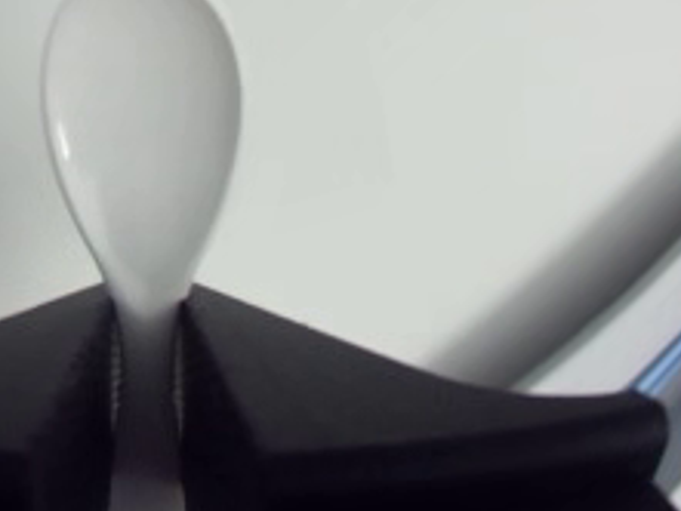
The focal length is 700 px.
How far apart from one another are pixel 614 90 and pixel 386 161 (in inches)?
5.98

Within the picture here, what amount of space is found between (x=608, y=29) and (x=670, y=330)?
0.16 metres

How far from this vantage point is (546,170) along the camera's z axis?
12.33 inches

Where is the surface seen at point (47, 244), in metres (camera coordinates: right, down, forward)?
(-0.096, -0.002, 0.219)

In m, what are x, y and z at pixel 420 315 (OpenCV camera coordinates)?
(0.032, 0.024, 0.273)

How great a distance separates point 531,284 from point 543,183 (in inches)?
1.85

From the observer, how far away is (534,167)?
311 mm

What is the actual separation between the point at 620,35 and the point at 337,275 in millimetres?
224

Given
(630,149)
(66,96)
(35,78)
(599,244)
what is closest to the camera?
(66,96)

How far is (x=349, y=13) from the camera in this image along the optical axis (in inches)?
11.19

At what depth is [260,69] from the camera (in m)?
0.26

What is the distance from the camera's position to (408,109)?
287 mm

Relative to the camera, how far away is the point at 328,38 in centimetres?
27.7

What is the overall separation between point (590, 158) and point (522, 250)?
0.220 ft

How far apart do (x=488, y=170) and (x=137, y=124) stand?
0.22 meters

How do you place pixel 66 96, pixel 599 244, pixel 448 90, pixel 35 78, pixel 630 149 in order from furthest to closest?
1. pixel 630 149
2. pixel 599 244
3. pixel 448 90
4. pixel 35 78
5. pixel 66 96

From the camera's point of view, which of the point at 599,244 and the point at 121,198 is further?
the point at 599,244

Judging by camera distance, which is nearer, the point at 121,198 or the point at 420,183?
the point at 121,198

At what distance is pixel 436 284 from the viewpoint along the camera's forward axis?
10.96 inches

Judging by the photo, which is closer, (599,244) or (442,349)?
(442,349)

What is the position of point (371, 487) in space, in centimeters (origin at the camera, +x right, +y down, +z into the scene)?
(0.3, 1.5, 4.3)

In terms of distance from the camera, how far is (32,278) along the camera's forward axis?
8.48 inches

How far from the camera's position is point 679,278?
0.27m
